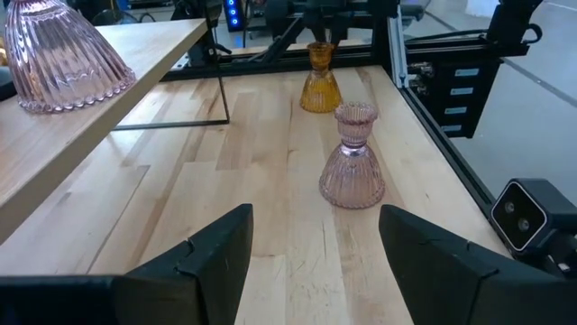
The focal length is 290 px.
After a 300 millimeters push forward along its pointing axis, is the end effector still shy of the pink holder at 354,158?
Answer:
no
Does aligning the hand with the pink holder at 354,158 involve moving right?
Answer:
yes
